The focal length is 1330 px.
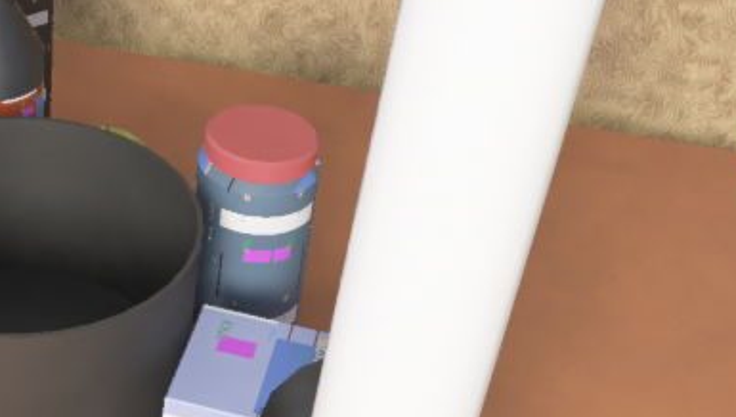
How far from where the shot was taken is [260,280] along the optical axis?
2.560 ft

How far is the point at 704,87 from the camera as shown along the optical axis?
3.648 feet

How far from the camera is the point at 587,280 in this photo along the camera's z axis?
0.923m

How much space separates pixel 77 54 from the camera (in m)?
1.074

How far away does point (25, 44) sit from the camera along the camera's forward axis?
0.788m

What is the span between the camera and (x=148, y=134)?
3.248 feet

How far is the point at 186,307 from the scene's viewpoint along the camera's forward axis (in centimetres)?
69.9

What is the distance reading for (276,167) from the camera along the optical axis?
2.427 feet
